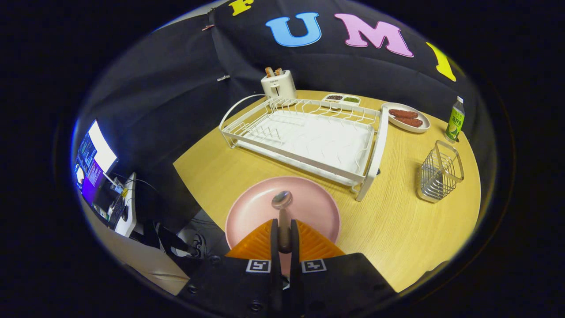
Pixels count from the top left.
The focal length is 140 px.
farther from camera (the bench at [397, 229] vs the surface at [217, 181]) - The surface at [217, 181].
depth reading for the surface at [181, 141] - 71.9 cm.
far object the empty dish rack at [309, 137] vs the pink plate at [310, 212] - The empty dish rack.
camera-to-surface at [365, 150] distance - 29.2 cm.
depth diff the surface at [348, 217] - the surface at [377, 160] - 4.2 cm.
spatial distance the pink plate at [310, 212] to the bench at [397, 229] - 15.7 cm.
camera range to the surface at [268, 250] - 8.4 cm.
